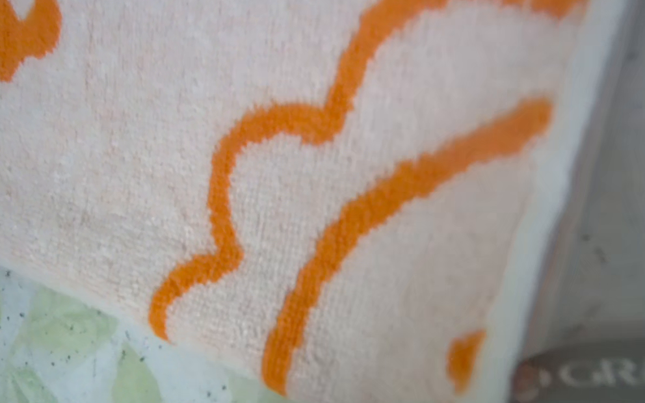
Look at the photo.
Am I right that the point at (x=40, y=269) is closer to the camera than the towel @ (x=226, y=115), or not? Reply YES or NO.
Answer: NO
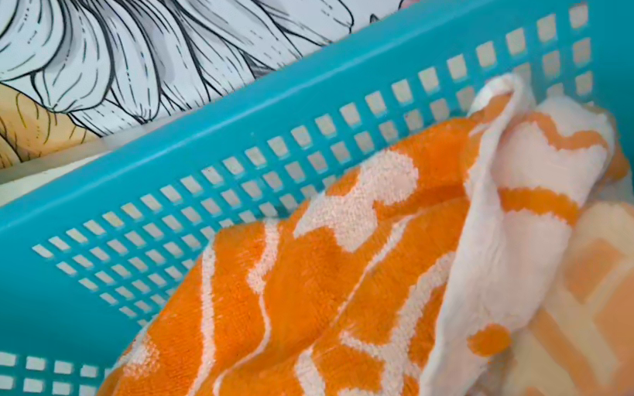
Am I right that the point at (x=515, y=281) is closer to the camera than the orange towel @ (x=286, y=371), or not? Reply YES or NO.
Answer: YES
